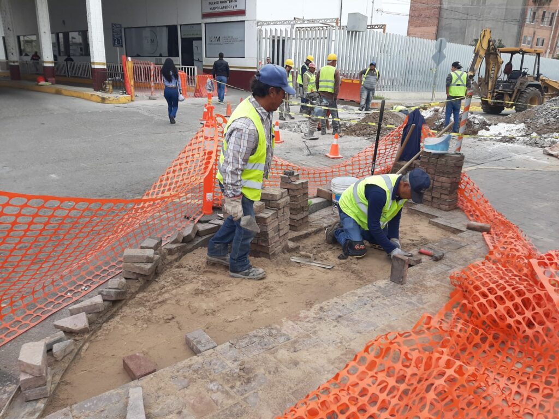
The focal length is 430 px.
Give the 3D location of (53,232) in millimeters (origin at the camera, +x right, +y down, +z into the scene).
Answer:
(-2598, 267, 4918)

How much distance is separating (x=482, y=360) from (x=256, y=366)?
1529mm

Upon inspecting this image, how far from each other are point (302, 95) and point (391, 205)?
12252mm

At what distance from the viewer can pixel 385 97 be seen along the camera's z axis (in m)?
21.2

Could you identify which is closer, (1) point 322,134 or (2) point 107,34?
(1) point 322,134

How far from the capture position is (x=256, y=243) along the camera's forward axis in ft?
15.1

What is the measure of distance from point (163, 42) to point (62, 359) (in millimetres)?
23935

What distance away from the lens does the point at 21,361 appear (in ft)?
8.54

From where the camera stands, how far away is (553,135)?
12.0 metres

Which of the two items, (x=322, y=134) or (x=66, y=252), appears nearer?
(x=66, y=252)

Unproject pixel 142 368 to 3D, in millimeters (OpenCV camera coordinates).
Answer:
(-905, 1053, 2828)

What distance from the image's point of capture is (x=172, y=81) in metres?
11.4

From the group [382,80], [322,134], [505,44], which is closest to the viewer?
[322,134]

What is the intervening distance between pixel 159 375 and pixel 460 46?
27.6 meters

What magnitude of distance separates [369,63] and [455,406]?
65.5ft

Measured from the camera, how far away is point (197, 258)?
4.57 meters

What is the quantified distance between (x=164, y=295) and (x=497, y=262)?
3151 mm

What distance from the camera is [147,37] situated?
2447 centimetres

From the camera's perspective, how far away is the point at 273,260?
4.59 m

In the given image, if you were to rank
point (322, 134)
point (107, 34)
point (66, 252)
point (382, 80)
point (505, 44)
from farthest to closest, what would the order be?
point (505, 44)
point (107, 34)
point (382, 80)
point (322, 134)
point (66, 252)

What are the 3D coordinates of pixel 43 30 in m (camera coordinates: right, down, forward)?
(-10.21, -7.75, 18.47)

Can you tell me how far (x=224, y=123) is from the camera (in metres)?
5.88

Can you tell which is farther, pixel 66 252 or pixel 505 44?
pixel 505 44
